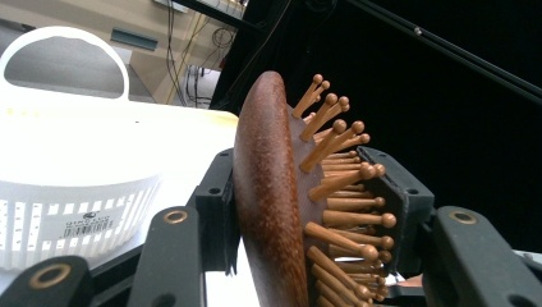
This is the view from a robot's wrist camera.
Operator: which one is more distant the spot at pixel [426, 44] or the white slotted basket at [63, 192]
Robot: the spot at pixel [426, 44]
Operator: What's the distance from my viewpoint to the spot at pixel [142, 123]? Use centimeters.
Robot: 29.0 centimeters
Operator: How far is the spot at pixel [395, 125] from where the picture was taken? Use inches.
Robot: 45.5 inches
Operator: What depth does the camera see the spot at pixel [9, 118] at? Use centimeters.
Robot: 22.4 centimeters
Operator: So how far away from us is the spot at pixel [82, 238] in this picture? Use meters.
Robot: 0.210 meters
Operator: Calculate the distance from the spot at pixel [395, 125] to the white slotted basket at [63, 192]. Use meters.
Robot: 1.187 meters
